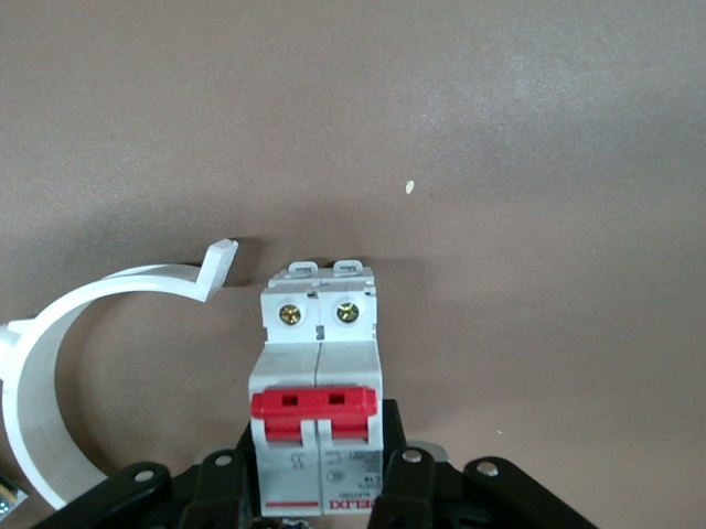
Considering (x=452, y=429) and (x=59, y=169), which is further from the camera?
(x=452, y=429)

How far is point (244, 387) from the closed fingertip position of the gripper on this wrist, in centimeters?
4.3

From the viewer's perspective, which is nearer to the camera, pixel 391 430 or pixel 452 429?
pixel 391 430

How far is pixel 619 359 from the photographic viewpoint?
180 mm

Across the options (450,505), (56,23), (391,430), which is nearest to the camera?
(450,505)

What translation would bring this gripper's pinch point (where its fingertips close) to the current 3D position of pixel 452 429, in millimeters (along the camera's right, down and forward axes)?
(54, 12, 23)

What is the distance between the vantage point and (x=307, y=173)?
0.164m

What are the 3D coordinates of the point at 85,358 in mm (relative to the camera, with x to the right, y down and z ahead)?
(-116, 40, 182)

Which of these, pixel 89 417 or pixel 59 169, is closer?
pixel 59 169

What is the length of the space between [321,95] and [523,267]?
10.4 centimetres

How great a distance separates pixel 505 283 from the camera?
6.82 inches

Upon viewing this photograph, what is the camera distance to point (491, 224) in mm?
168

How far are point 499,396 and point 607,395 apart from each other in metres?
0.047

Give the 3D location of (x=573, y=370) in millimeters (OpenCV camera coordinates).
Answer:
(93, 45, 181)

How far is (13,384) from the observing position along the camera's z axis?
6.50 inches

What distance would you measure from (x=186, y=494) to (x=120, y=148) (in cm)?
12.6

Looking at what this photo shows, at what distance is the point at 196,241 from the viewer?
17.0 centimetres

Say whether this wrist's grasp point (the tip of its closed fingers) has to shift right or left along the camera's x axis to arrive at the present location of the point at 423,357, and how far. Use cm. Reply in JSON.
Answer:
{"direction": "right", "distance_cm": 3.9}

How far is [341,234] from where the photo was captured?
0.556ft

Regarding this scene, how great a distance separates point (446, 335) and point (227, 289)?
92mm

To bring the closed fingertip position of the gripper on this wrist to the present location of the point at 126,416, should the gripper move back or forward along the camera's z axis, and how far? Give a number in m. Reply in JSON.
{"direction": "forward", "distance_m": 0.023}

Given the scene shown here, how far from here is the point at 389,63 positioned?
0.511 feet

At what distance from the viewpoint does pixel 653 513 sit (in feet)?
0.642

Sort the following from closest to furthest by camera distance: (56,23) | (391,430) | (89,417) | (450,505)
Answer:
(450,505) < (391,430) < (56,23) < (89,417)

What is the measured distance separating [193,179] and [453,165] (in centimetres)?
10.1

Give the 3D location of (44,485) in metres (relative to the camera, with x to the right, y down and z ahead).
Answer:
(-0.130, 0.091, 0.176)

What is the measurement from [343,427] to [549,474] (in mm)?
132
